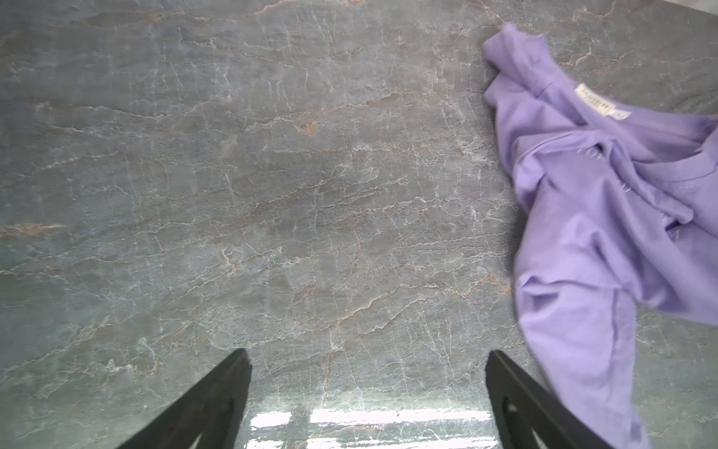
How far does the arm still need to advance before the fingertips are even with the shirt near (601, 234), in cm? Format: JSON
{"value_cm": 15.5}
How should I move, left or right, to get my gripper in line with the shirt near (601, 234)? Format: JSON
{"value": "right"}
